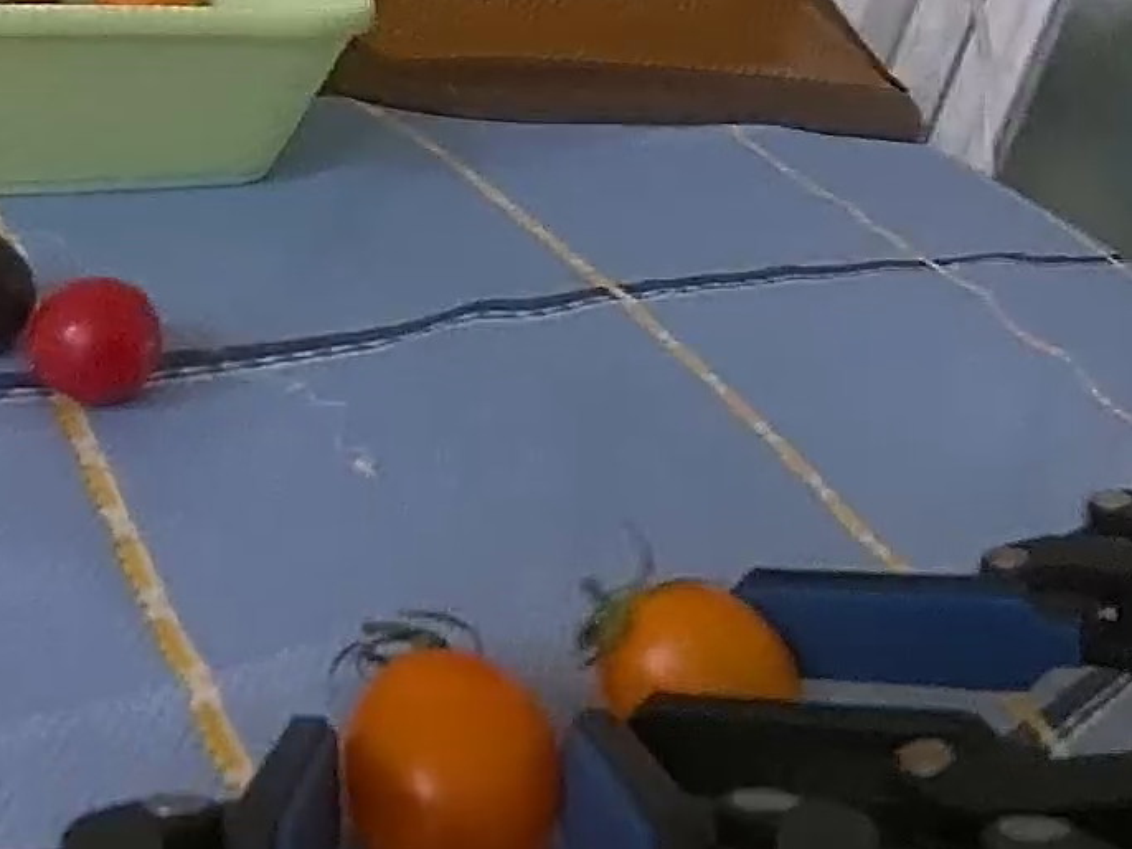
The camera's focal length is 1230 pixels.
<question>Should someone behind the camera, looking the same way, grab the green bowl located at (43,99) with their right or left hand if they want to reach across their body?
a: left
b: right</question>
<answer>b</answer>
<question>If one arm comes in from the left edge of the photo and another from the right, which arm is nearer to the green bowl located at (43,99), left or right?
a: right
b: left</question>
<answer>b</answer>
